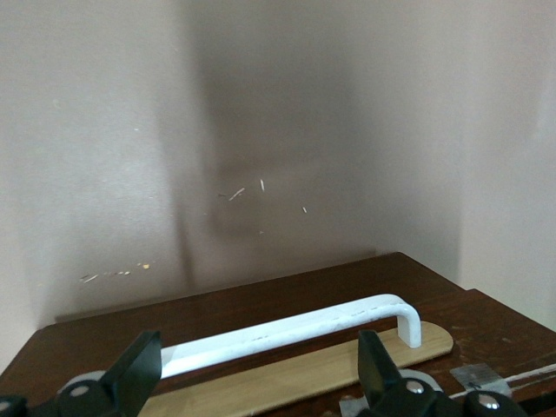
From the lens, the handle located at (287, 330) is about 16.5 centimetres away.
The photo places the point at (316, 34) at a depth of 28.6 centimetres.
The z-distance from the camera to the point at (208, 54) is 26.8 centimetres.
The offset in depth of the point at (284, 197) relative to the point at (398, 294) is 4.5 centimetres.
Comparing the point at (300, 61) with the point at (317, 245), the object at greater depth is the point at (317, 245).
